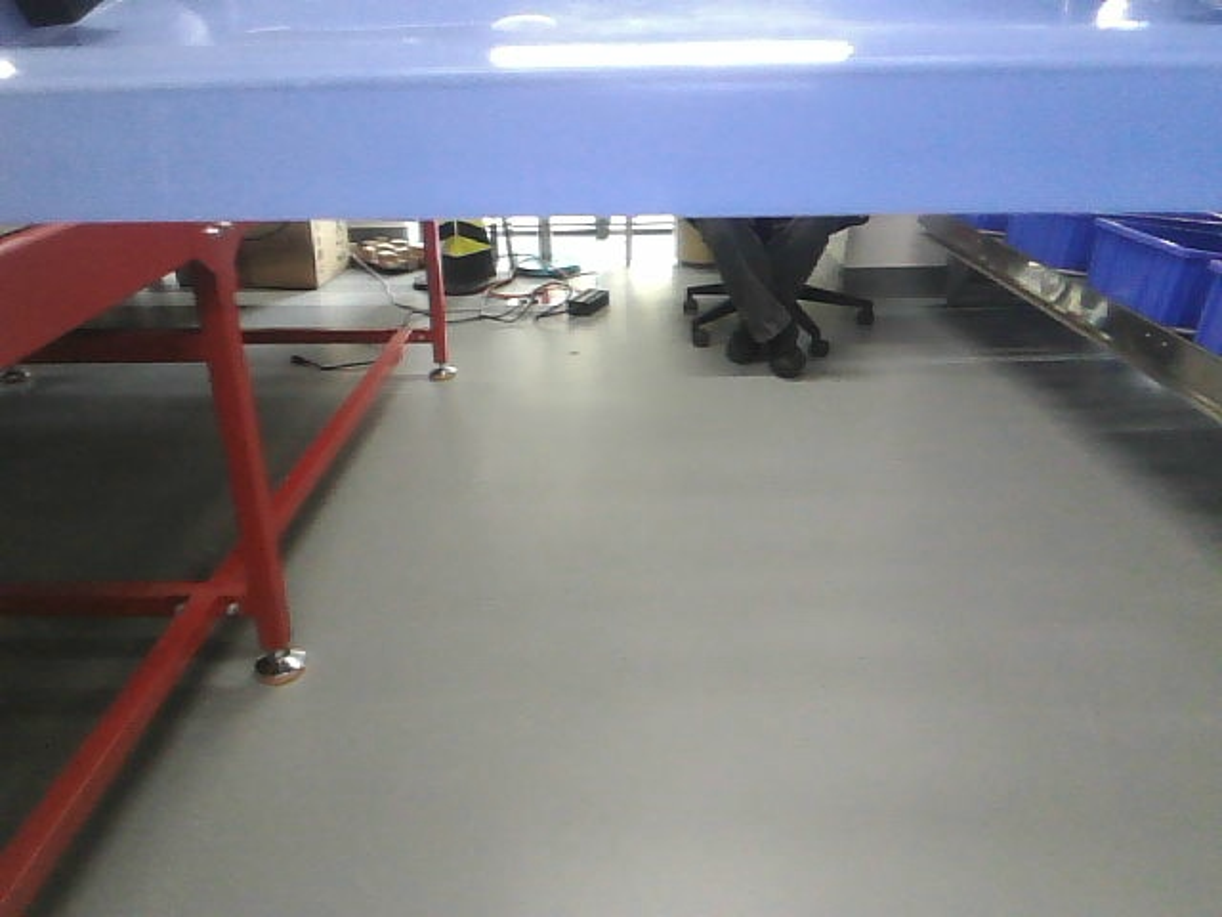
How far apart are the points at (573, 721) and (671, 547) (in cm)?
56.0
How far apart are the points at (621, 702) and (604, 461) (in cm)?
89.8
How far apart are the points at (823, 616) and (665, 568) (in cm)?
31.9
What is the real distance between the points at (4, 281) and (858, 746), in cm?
118.3
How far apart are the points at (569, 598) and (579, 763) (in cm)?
43.6
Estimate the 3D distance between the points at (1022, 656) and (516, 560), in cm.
91.5
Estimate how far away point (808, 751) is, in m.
1.351
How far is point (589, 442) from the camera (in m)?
2.402
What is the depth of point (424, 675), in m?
1.520
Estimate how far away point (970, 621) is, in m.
1.611
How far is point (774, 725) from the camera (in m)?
1.397
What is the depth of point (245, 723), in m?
1.432
